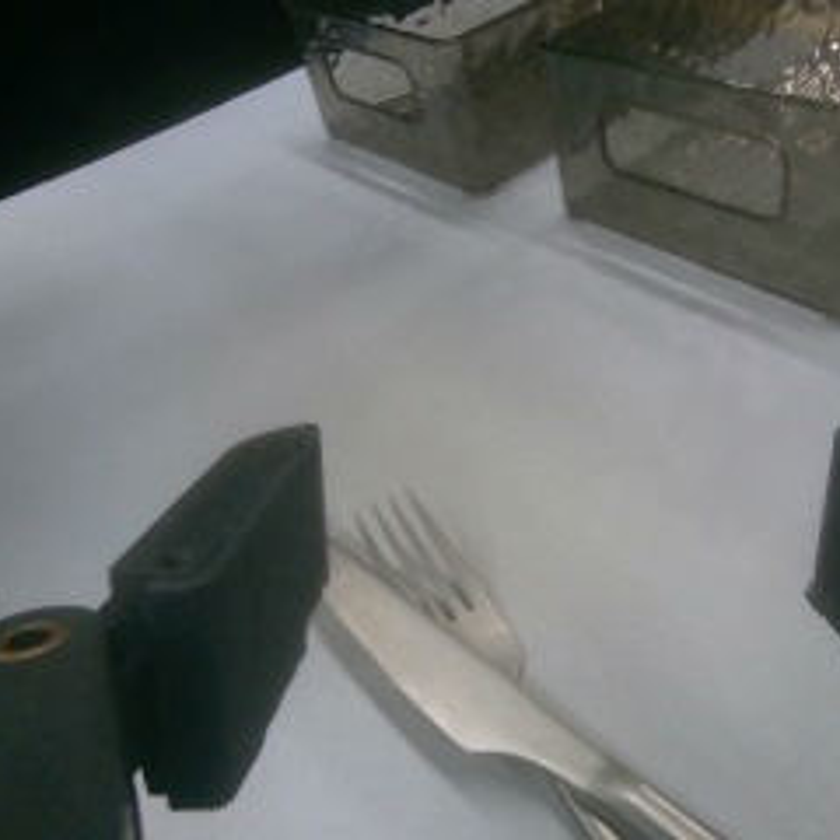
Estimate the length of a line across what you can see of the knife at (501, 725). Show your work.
Physical size ≈ 1.7 cm
Edges: (481, 754), (525, 695)
Apparent size = √((525 - 481)² + (754 - 695)²) = 74 px
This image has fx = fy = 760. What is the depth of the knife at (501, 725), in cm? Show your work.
Distance = focal length · physical size / apparent size = 760 · 1.7 / 74 = 17.5 cm
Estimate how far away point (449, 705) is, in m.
0.18
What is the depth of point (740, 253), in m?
0.28
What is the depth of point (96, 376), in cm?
32.6
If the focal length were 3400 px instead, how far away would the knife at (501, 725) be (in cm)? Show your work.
Distance = focal length · physical size / apparent size = 3400 · 1.7 / 74 = 78.1 cm
